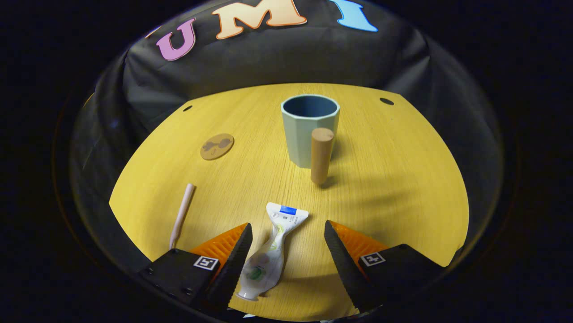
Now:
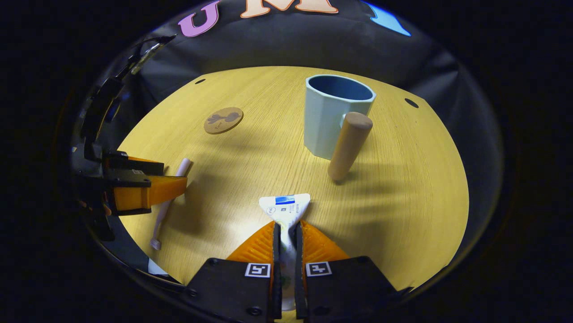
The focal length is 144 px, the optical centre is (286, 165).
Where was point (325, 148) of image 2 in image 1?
[307, 160]
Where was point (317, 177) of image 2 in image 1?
[304, 185]
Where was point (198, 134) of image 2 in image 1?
[197, 161]
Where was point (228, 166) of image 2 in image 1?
[228, 186]
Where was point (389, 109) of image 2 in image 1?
[364, 112]
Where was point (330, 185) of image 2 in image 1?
[316, 190]
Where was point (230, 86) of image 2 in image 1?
[217, 112]
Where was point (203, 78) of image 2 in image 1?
[190, 105]
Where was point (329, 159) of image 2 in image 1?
[310, 169]
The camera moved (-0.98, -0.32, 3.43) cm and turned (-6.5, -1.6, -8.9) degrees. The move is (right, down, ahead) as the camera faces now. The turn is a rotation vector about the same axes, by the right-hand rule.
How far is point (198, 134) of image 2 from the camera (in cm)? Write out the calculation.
In image 1: (197, 161)
Lens distortion: too large to triangulate
Estimated depth ≈ 24.1 cm
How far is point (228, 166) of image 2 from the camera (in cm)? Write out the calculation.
In image 1: (228, 186)
Lens distortion: small
With the camera's turn undone = (228, 186) rotated by (6.5, 1.6, 8.9) degrees = (232, 161)
Disparity in y = 161 − 166 = -5 px, too small to triangulate
Estimated depth ≈ 19.5 cm
